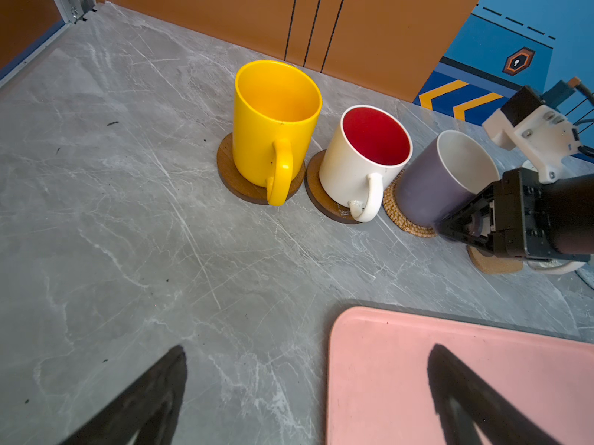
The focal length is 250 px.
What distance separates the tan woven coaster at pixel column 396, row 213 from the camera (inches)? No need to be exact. about 13 in
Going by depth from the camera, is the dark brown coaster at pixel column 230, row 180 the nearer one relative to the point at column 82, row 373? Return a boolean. false
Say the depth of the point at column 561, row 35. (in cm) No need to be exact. about 39 cm
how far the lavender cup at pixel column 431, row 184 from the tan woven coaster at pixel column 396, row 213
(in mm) about 66 mm
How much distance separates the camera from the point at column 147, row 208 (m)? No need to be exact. about 0.26 m
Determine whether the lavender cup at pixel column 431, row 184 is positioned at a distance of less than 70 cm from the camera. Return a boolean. true
